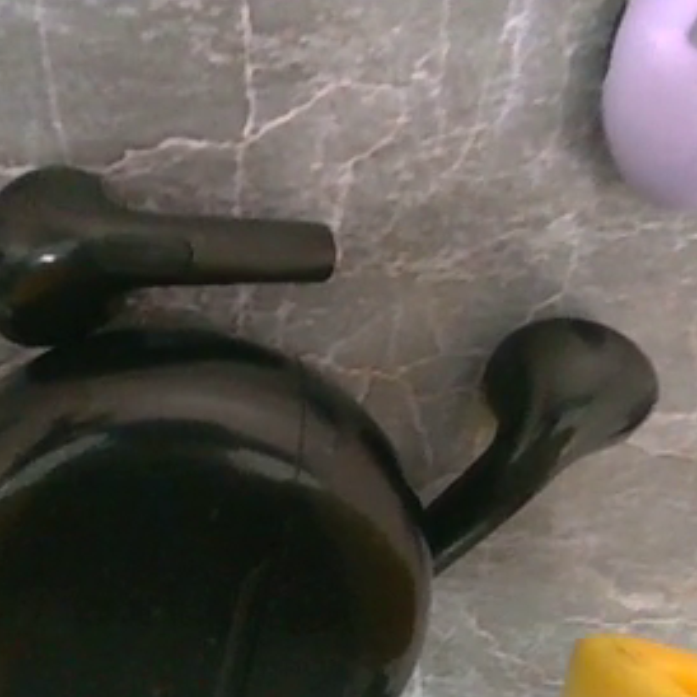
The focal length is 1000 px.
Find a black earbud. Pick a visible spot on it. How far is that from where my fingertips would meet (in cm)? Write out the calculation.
Where the fingertips would meet: pixel (233, 678), depth ≈ 9.3 cm
Black earbud: pixel (571, 387), depth ≈ 9.6 cm
Ahead = object depth - fingertip depth = 9.6 - 9.3 = 0.3 cm
Right of the fingertips ≈ 3.3 cm
Down from the fingertips ≈ -2.7 cm
Straight-line distance = √(ahead² + right² + down²) = √(0.3² + 3.3² + (-2.7)²) = 4.3 cm
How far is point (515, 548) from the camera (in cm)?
10.8
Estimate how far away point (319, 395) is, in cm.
8.9
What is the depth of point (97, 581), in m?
0.083
